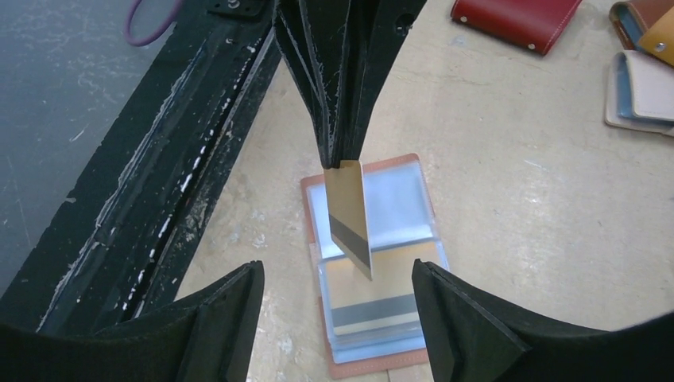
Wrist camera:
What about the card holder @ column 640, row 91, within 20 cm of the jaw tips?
No
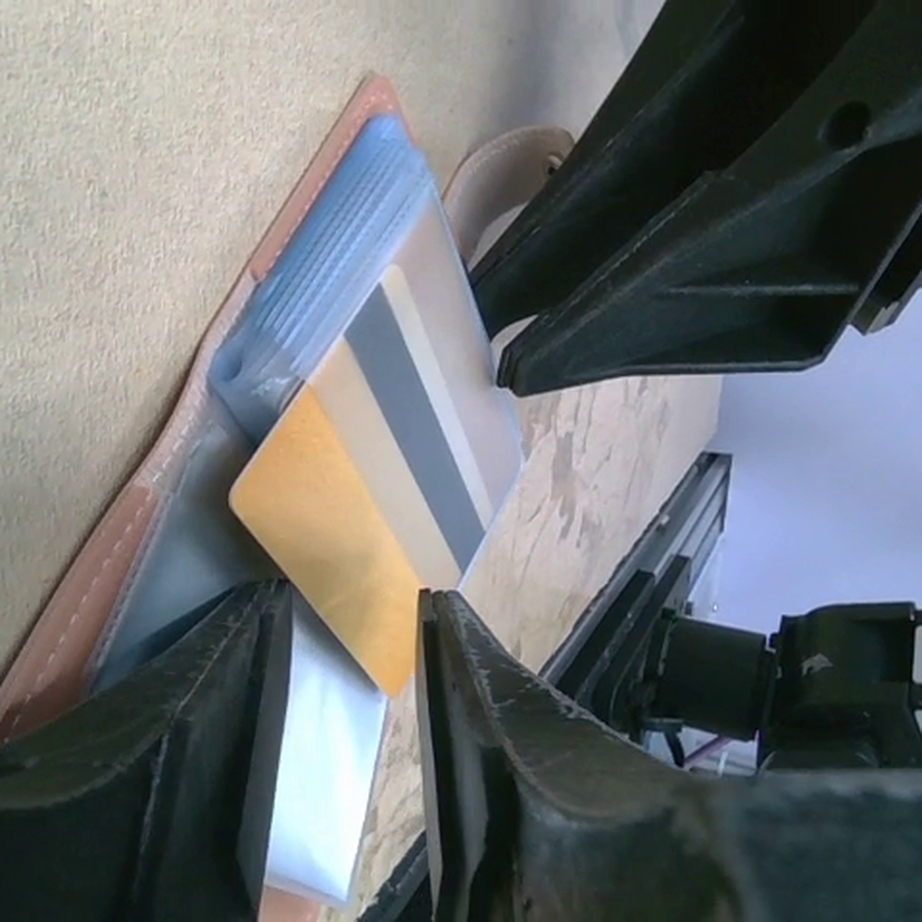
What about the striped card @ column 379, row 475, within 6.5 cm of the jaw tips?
Yes
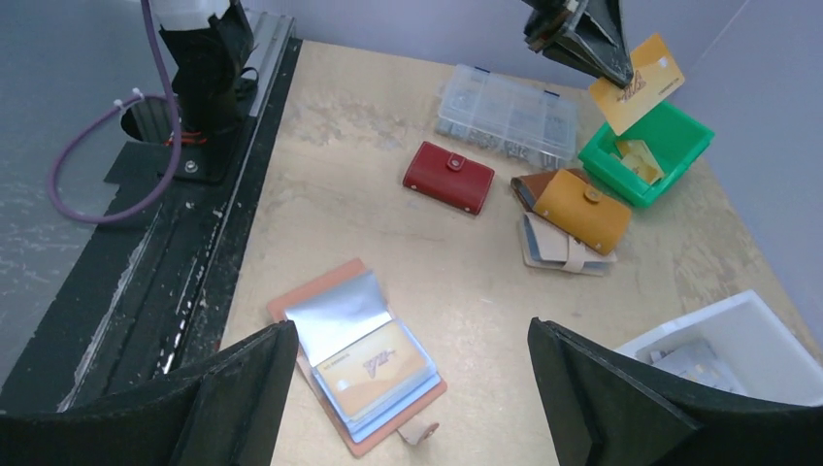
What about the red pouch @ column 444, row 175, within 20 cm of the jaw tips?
No
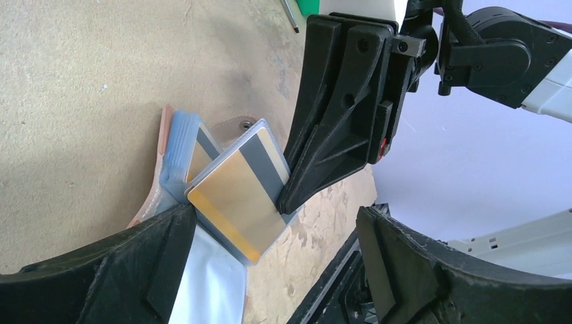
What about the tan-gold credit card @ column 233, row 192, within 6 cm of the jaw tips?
Yes
